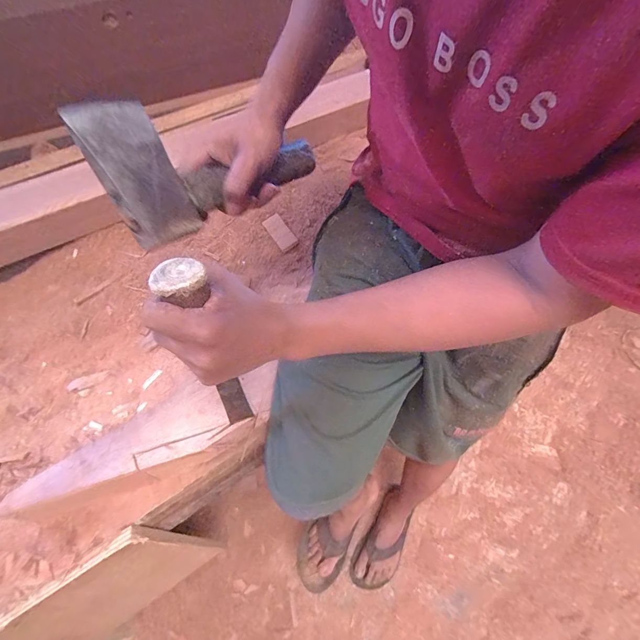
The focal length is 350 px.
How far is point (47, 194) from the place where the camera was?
60.4 cm

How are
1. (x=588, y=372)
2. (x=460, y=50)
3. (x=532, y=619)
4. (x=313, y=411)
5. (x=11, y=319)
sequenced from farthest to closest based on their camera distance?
(x=588, y=372) > (x=532, y=619) > (x=11, y=319) > (x=313, y=411) > (x=460, y=50)

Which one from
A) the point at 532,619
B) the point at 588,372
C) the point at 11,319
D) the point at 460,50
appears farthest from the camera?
the point at 588,372

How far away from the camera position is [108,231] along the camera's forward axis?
2.219 ft

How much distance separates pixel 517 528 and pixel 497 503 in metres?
0.077

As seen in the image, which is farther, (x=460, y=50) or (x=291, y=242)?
(x=291, y=242)

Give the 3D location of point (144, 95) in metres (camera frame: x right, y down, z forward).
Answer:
(-0.596, -0.761, 1.186)

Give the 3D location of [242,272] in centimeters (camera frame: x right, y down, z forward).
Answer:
(-15.1, -9.3, 67.8)

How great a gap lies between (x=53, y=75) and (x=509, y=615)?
200.3 centimetres

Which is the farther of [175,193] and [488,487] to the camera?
[488,487]

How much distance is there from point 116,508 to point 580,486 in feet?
4.246

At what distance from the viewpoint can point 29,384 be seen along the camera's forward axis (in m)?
0.581

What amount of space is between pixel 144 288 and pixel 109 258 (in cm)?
9.9

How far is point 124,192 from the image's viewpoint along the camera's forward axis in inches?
11.03

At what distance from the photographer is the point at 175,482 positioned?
464 mm

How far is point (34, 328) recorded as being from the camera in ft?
2.011

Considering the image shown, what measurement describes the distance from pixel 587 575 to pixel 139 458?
119.2 centimetres

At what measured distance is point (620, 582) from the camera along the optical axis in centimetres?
92.8

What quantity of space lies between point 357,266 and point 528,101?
0.801 ft

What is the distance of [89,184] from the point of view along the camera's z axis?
2.042 feet

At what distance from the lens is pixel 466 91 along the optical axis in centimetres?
20.1

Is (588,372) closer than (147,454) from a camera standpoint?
No

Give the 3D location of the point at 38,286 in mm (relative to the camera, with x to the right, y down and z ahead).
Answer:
(-516, -62, 641)
